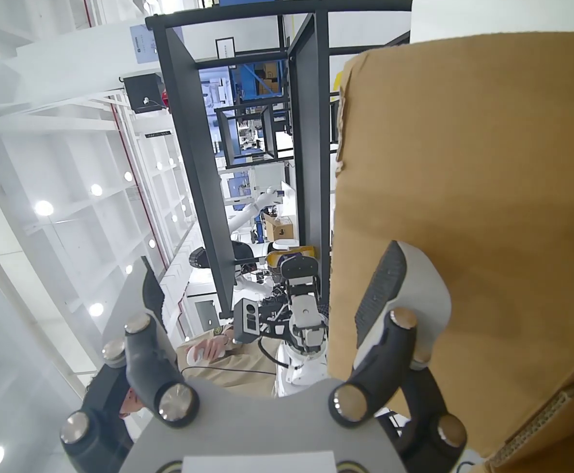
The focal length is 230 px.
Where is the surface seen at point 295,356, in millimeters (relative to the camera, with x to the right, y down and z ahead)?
(13, 219, 417)

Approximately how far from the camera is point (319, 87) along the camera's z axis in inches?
20.71

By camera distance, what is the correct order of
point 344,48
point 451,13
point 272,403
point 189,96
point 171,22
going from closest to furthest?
point 272,403 → point 451,13 → point 171,22 → point 189,96 → point 344,48

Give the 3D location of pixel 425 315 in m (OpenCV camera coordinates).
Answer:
(0.042, 0.025, 0.073)

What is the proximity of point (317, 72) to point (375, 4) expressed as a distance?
188 millimetres

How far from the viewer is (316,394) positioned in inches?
2.46

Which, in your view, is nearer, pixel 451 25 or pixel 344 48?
pixel 451 25

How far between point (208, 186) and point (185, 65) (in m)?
0.309

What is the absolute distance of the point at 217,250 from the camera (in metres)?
0.656

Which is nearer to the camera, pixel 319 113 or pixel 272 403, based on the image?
pixel 272 403

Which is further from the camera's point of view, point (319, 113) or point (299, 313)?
point (319, 113)

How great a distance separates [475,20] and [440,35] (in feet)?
0.202

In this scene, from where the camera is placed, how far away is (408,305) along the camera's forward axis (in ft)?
0.237

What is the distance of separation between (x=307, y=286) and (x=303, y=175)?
57.4 cm

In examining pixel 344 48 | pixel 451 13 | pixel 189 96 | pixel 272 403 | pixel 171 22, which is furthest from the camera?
pixel 344 48

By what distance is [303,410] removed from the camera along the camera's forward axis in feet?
0.193

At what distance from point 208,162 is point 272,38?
344.9 centimetres

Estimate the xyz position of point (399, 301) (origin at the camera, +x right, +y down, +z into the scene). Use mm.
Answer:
(34, 21, 72)

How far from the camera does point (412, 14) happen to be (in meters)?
0.351

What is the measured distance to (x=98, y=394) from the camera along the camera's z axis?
6.5cm

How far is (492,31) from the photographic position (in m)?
0.240

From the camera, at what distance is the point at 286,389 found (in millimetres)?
458

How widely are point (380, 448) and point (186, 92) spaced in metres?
0.683
